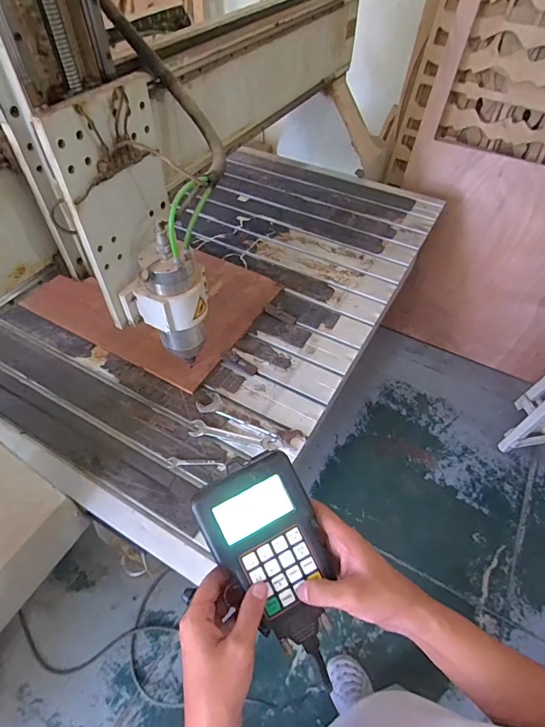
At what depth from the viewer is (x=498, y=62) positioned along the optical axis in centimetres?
154.5

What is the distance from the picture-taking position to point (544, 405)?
1.651 meters

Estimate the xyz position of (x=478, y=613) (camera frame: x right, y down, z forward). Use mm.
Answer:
(663, 803, 1316)

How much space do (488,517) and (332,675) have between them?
0.786 metres

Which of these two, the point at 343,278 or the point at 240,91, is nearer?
the point at 240,91

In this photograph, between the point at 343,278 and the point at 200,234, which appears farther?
the point at 200,234

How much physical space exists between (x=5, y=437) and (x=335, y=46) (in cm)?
153.1

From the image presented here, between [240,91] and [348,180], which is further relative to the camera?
[348,180]

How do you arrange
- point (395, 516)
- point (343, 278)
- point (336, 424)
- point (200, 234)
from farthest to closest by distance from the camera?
point (336, 424) → point (395, 516) → point (200, 234) → point (343, 278)

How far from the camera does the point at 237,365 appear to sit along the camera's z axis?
1.015 metres

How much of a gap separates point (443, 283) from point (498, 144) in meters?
0.600

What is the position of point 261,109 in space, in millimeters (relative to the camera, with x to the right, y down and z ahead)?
(-30, -683, 1102)

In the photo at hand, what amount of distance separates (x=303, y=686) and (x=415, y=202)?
1.637m

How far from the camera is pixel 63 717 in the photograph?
45.82 inches

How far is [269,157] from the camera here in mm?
1736

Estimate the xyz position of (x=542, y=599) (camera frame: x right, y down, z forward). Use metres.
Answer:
(0.894, 0.778, 1.354)

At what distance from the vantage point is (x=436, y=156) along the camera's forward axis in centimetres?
167.0

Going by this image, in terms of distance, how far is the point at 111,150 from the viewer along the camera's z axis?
617 millimetres

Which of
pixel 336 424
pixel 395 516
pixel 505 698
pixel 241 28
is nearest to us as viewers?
pixel 505 698

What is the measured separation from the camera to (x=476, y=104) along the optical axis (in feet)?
5.470

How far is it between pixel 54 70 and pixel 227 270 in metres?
0.675

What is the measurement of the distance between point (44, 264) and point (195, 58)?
53.6 cm

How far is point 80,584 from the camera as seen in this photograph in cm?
137.2
